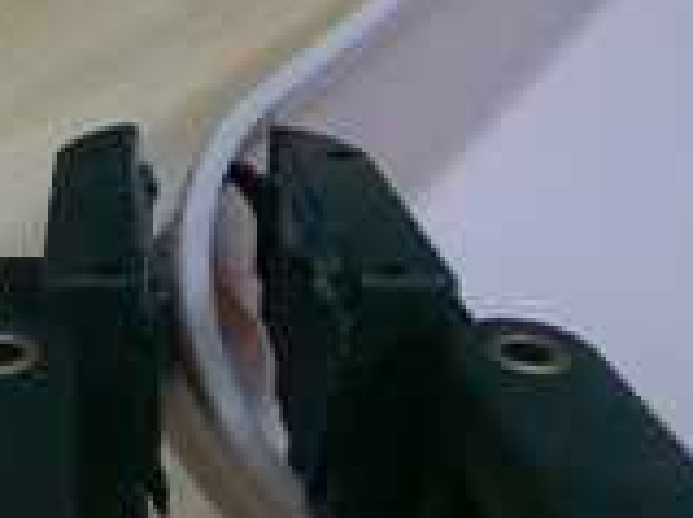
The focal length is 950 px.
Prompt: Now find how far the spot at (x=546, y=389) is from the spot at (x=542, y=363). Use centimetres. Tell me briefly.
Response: The 3D distance between the spot at (x=542, y=363) and the spot at (x=546, y=389) comes to 0.6 centimetres.

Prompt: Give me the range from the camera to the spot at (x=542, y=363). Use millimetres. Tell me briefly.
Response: The spot at (x=542, y=363) has a depth from the camera of 81 millimetres.

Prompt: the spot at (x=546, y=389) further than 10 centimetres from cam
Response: No.

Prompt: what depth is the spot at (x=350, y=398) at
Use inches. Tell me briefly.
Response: The spot at (x=350, y=398) is at a depth of 3.5 inches.

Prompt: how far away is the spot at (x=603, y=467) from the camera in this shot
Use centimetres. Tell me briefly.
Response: In this image, the depth of the spot at (x=603, y=467) is roughly 6.8 centimetres.

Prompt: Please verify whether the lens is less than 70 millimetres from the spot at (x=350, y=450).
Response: No.

